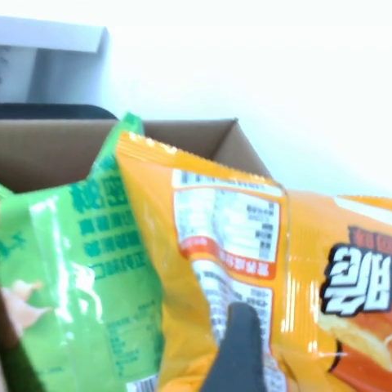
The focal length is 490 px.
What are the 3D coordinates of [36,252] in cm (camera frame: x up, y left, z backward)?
(-2.6, 7.4, -23.0)

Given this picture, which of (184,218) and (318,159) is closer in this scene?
(184,218)

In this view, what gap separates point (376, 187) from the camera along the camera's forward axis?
1.069ft

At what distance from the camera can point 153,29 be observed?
0.484 metres

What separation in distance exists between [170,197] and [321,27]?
0.203 meters

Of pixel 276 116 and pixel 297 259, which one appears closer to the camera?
pixel 297 259

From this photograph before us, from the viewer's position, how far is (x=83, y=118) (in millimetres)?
548

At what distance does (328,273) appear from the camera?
0.196 metres

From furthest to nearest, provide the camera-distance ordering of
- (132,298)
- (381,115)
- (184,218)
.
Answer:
(381,115) → (132,298) → (184,218)

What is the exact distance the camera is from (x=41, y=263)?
0.757ft

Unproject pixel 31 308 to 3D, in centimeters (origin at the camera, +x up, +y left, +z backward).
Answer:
(-5.3, 7.7, -23.2)

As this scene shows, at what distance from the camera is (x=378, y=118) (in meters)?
0.312

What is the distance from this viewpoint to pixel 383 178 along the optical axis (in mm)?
320

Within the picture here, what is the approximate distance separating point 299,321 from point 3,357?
141 millimetres

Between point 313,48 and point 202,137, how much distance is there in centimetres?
11.3

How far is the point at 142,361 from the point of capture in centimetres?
24.0

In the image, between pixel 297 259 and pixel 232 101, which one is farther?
pixel 232 101

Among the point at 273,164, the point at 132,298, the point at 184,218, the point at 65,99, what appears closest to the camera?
the point at 184,218

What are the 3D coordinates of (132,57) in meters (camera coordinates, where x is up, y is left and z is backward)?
(0.143, 0.065, -0.515)

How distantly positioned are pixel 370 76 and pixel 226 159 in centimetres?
13.9

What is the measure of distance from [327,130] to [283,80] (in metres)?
0.053

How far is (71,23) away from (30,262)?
1.397ft

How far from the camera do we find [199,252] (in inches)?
7.25
